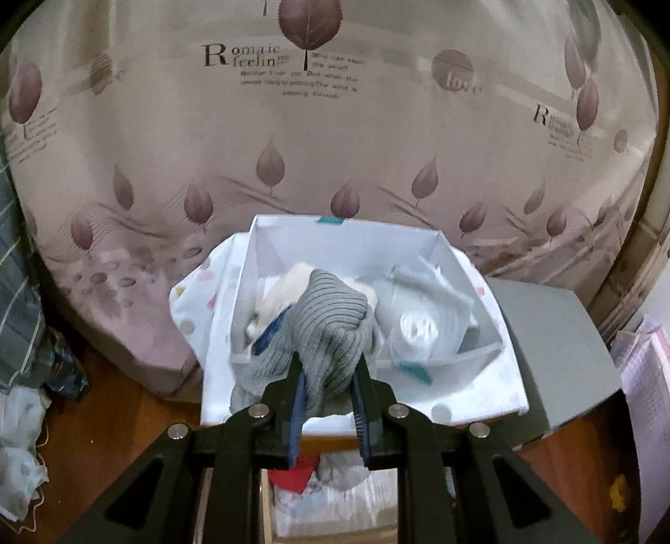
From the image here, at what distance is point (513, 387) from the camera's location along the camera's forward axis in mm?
322

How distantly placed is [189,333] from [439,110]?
612 millimetres

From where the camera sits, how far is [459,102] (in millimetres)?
345

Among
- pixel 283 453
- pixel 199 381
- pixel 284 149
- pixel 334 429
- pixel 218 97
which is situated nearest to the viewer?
pixel 283 453

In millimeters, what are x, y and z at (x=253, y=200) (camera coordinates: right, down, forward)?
(-155, -137, 481)

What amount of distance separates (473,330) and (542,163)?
42.7 centimetres

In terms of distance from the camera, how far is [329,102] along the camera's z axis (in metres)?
0.354

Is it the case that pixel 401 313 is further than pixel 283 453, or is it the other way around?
pixel 401 313

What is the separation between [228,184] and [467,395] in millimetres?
520

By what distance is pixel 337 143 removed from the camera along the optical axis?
41.0cm

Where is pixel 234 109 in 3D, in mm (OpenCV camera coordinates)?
(-155, -258, 343)

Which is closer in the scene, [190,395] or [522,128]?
[522,128]

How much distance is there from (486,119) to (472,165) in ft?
0.324

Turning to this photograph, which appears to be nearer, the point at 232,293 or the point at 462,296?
the point at 462,296

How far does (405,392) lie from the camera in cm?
26.7

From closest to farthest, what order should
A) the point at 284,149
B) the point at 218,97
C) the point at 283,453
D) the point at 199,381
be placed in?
the point at 283,453
the point at 218,97
the point at 284,149
the point at 199,381

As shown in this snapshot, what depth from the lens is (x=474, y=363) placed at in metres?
0.246

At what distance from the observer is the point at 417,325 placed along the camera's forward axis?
0.280 m

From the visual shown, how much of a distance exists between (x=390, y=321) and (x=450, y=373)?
11.1cm

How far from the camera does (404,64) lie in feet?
0.995

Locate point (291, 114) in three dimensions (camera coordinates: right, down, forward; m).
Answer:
(-0.067, -0.248, 0.365)

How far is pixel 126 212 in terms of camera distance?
1.239 feet

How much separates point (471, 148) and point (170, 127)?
0.520 metres
